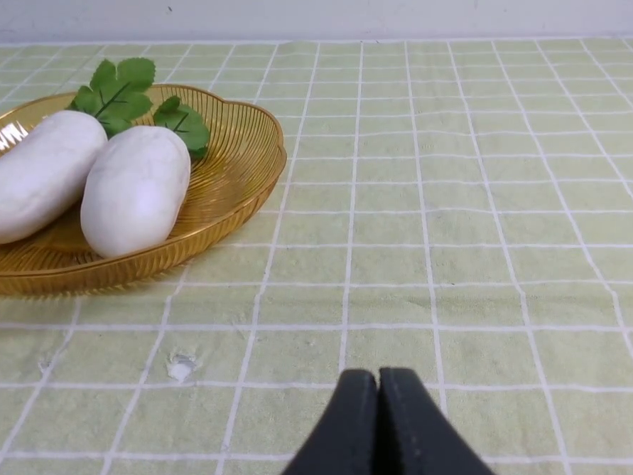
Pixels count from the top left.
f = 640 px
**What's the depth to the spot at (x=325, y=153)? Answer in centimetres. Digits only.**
51.2

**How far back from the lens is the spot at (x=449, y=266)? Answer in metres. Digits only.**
0.381

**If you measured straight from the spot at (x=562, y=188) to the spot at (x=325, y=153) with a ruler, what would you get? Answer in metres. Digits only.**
0.182

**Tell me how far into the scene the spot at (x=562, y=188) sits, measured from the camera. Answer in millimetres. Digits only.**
448

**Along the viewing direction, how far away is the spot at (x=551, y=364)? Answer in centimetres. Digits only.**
31.0

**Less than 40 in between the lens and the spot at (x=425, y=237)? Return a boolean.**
true

